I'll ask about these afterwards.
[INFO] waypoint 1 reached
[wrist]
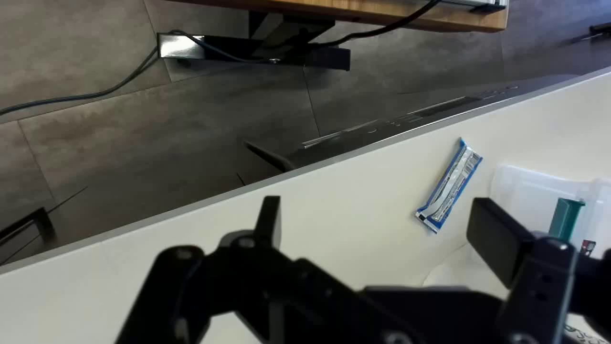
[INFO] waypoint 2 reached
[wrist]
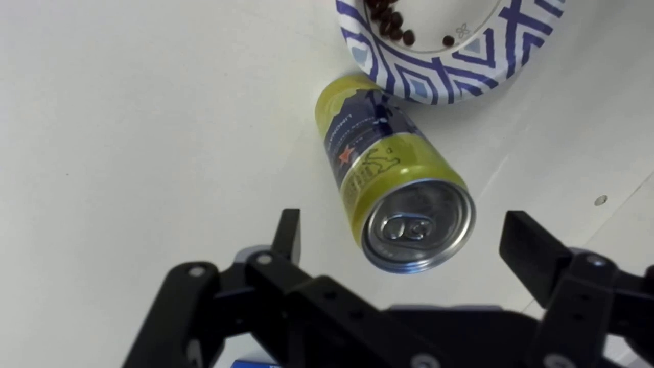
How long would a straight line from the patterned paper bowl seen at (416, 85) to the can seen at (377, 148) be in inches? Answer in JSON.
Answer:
{"estimate_in": 3.8}
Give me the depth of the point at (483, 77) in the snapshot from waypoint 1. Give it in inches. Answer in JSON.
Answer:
{"estimate_in": 62.1}
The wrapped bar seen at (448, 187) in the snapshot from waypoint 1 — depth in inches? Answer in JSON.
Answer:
{"estimate_in": 19.9}
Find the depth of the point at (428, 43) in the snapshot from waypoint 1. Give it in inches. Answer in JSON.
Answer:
{"estimate_in": 58.0}
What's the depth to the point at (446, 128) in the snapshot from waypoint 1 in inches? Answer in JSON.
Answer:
{"estimate_in": 19.9}
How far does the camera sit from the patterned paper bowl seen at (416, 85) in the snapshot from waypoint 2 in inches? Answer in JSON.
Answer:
{"estimate_in": 10.0}
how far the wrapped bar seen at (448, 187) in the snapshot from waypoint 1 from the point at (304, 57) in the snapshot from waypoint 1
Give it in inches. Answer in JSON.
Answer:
{"estimate_in": 35.6}
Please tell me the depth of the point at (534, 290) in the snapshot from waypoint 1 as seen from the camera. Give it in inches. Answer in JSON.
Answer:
{"estimate_in": 3.4}
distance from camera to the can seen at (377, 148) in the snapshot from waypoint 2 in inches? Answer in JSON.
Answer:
{"estimate_in": 7.1}
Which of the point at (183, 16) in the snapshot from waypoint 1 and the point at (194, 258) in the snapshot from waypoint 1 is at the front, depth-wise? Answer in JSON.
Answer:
{"estimate": "point at (194, 258) in the snapshot from waypoint 1"}
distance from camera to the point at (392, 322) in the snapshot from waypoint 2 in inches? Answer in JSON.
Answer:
{"estimate_in": 3.2}
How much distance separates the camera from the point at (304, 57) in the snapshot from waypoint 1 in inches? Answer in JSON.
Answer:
{"estimate_in": 49.8}
